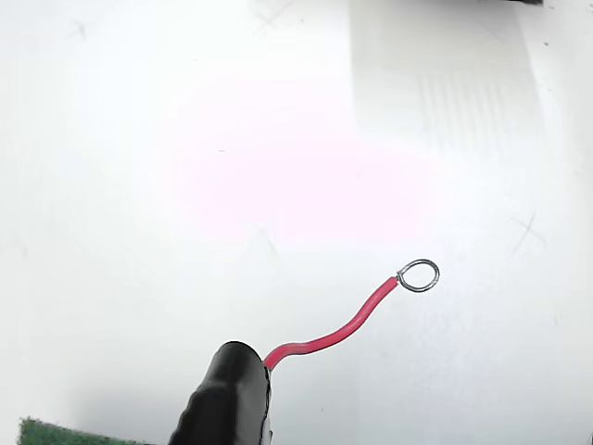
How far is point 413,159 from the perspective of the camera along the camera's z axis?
267mm

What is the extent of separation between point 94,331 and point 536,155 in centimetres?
20.1

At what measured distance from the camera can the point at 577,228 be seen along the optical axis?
0.25 meters

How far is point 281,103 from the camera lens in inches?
10.99

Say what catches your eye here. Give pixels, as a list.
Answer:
- ring terminal (417, 275)
- red wire (335, 336)

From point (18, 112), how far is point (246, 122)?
0.12m

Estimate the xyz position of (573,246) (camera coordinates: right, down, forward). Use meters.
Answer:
(0.109, 0.009, 0.248)

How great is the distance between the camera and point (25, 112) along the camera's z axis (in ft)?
0.91

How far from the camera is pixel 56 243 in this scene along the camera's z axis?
25.0 centimetres

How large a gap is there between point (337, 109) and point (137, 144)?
0.293 ft

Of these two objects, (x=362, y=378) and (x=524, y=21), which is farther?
(x=524, y=21)

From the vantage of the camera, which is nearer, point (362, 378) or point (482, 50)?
point (362, 378)

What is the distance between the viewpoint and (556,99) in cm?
28.1

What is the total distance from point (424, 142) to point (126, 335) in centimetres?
14.8

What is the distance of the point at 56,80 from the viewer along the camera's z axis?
0.28 metres

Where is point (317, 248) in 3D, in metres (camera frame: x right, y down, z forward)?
(0.001, 0.009, 0.250)

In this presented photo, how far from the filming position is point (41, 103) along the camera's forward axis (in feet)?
0.91
